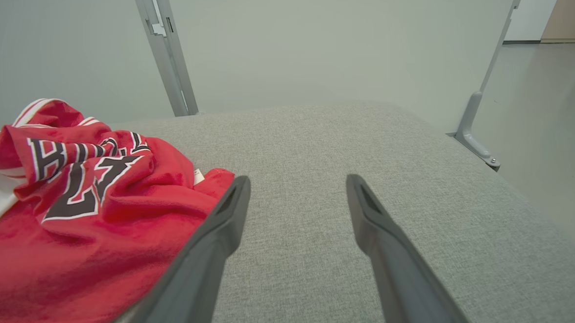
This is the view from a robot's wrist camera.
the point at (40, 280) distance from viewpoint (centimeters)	14.8
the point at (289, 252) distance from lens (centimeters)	19.8
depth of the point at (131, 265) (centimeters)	16.4
